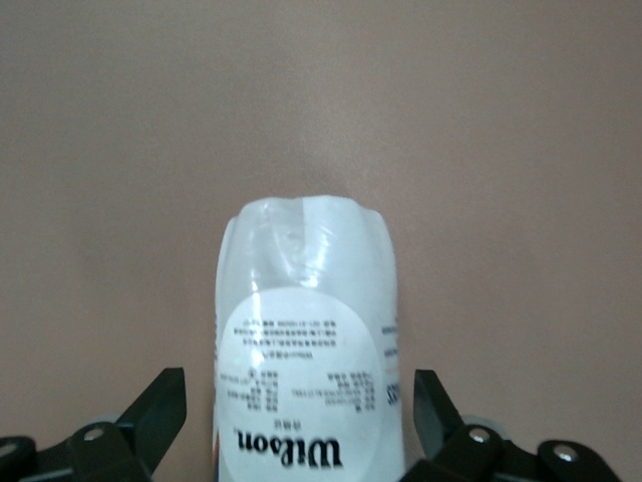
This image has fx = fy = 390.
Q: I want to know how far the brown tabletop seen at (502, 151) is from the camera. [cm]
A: 21.3 cm.
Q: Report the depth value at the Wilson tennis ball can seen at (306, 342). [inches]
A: 5.1 in.
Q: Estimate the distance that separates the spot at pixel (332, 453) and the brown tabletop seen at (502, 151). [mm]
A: 177 mm.
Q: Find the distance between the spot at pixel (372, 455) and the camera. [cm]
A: 12.7 cm.
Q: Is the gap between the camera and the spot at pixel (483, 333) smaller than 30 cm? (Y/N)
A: Y.
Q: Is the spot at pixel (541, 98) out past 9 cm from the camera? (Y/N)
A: Y.
